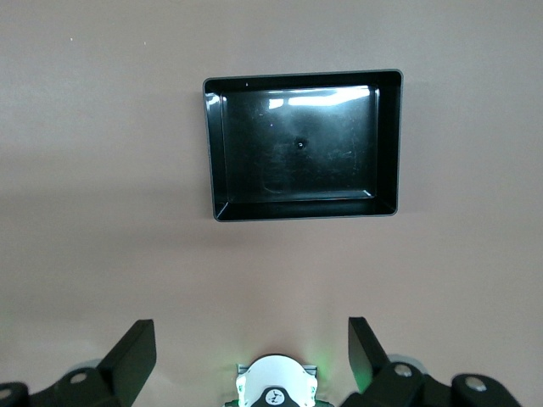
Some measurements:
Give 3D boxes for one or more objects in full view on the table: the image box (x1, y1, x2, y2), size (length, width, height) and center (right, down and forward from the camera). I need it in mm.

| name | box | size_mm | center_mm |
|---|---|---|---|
| black plastic tray | [204, 70, 402, 221] | [338, 256, 63] | [58, -102, 610] |

